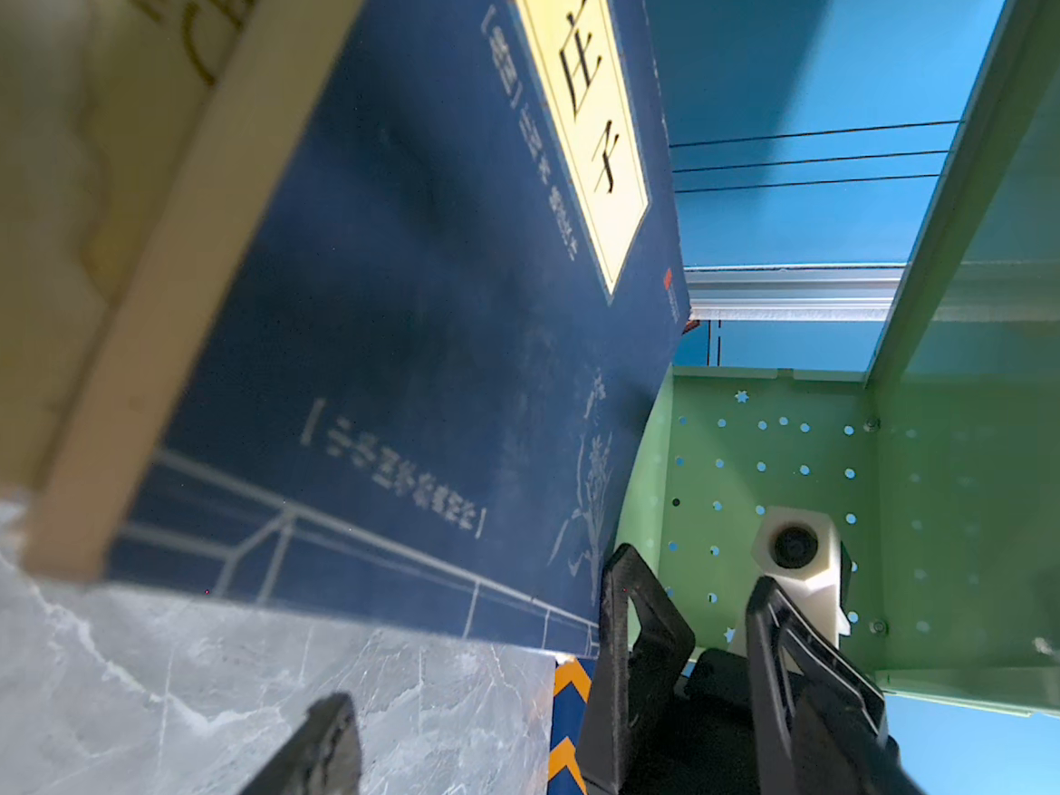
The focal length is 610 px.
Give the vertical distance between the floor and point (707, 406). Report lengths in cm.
15.3cm
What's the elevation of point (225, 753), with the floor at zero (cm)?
0.0cm
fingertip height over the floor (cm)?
17.0cm
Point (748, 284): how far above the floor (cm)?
17.5cm
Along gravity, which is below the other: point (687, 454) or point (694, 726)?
point (687, 454)
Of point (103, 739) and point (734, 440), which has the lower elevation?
point (103, 739)
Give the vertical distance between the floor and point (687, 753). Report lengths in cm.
17.3cm
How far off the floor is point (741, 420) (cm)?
17.9cm
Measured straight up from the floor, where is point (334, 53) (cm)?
15.2cm
